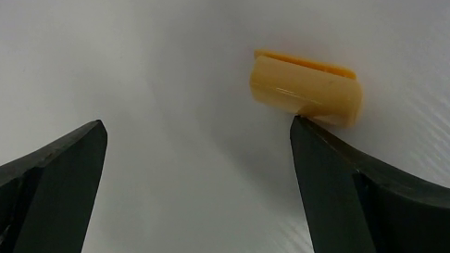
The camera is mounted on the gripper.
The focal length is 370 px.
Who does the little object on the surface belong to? I can't tell from the photo who owns it.
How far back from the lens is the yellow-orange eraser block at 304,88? about 5.3 inches
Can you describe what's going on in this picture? Two dark gripper fingers reach in from the lower corners over a pale grey surface. A small, rounded yellow-orange object lies near the tip of the right finger, and the rest of the surface looks empty.
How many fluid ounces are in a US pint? 16 fluid ounces
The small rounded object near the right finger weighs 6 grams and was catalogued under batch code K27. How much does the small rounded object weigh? 6 grams
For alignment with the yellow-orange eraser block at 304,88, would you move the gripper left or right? right
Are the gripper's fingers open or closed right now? The gripper is open, with a wide gap between its two fingers.
